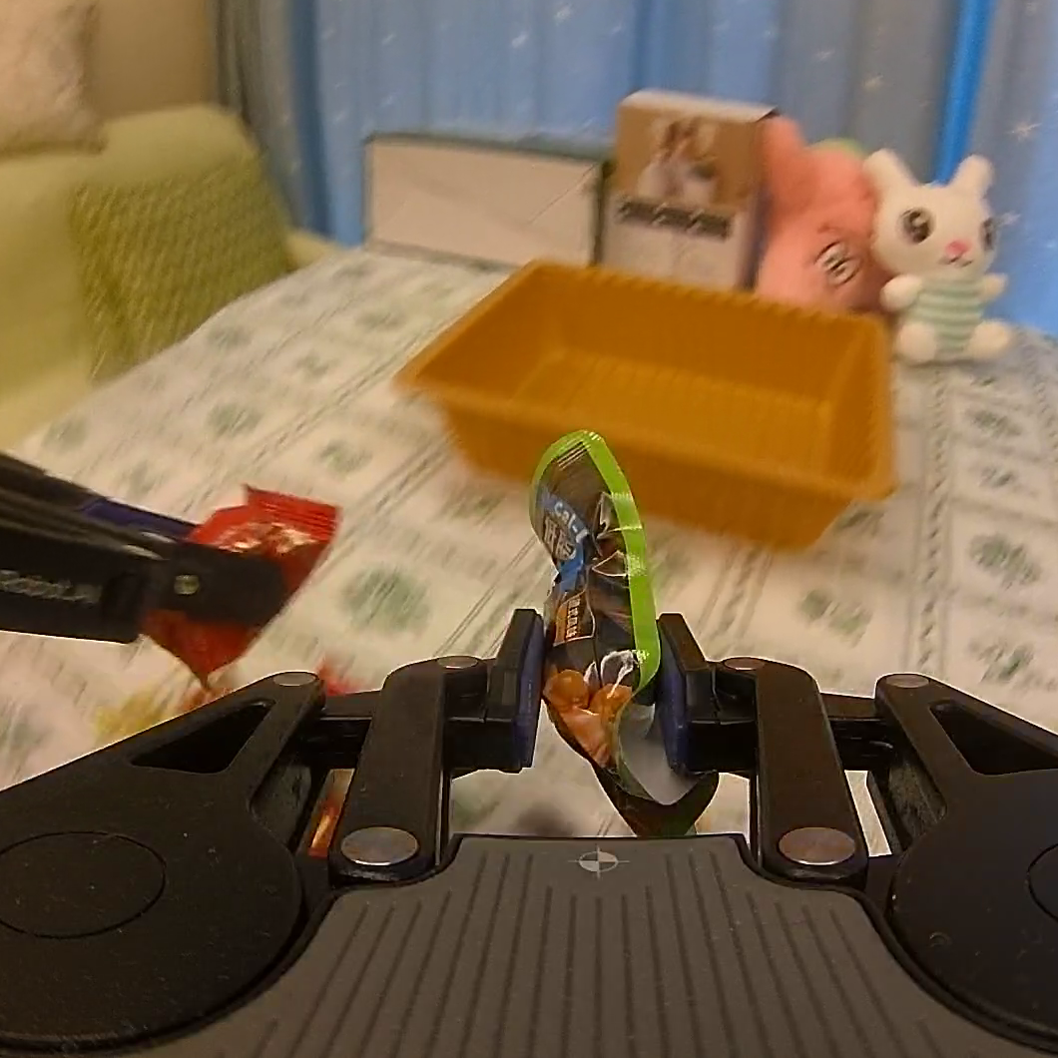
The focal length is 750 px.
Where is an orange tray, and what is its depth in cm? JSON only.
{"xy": [746, 416], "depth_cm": 50.3}
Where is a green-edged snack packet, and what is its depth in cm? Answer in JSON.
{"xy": [601, 665], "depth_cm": 12.0}
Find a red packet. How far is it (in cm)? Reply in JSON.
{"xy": [285, 529], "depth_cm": 19.5}
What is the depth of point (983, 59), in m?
0.632
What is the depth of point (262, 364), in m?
0.536
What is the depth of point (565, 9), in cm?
92.8
